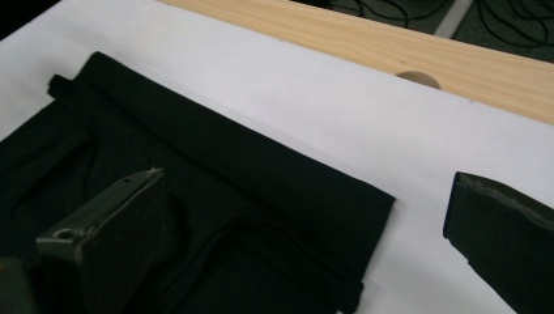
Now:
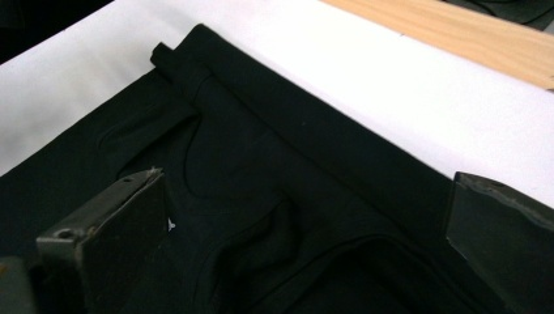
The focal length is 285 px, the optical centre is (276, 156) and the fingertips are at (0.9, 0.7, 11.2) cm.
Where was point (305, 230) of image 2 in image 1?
[192, 227]
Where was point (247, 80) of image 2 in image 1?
[143, 100]
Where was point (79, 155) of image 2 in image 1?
out of view
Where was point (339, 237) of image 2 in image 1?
[216, 227]
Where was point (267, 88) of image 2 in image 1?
[161, 105]
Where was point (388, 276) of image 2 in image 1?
[263, 253]
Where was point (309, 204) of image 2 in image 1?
[195, 203]
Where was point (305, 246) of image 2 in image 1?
[192, 241]
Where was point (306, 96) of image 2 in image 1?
[197, 108]
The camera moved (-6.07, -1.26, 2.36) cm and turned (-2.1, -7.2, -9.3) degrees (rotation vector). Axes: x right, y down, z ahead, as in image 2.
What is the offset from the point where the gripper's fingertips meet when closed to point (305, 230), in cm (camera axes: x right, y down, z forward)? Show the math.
Same point in image 1: (192, 227)
Lens distortion: small
Without the rotation = (192, 227) rotated by (2.1, 7.2, 9.3) degrees = (221, 203)
Disparity in x = 221 - 305 = -84 px
Pixels from centre = 221 - 276 = -55 px
Depth = (focal length * move right - pixels from centre * move ahead) / disparity = (285 * (-6.07) - (-55) * 2.36) / (-84) = (-1729.95 - (-129.8)) / (-84) = -1600.15 / (-84) = 19.0 cm
Right of the camera = (x - centre x) * depth / focal length = (305 - 276) * 19.0 / 285 = 1.9 cm
Down from the camera = (y - centre y) * depth / focal length = (230 - 156) * 19.0 / 285 = 4.9 cm
From the fingertips = (right, down, depth) - fingertips = (1.9, 4.9, 19.0) - (0.9, 0.7, 11.2) = (1.0, 4.2, 7.8) cm
Would closing now pinch that exact spot? no
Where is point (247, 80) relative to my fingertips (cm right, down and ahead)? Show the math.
Same point in image 1: (143, 100)
Lens distortion: small
Without the rotation = (143, 100) rotated by (2.1, 7.2, 9.3) degrees = (194, 75)
Disparity in x = 194 - 247 = -53 px
Pixels from centre = 194 - 276 = -82 px
Depth = (focal length * move right - pixels from centre * move ahead) / disparity = (285 * (-6.07) - (-82) * 2.36) / (-53) = (-1729.95 - (-193.52)) / (-53) = -1536.43 / (-53) = 29.0 cm
Right of the camera = (x - centre x) * depth / focal length = (247 - 276) * 29.0 / 285 = -3.0 cm
Down from the camera = (y - centre y) * depth / focal length = (80 - 156) * 29.0 / 285 = -7.7 cm
From the fingertips = (right, down, depth) - fingertips = (-3.0, -7.7, 29.0) - (0.9, 0.7, 11.2) = (-3.9, -8.4, 17.8) cm
Would closing now pinch that exact spot? no
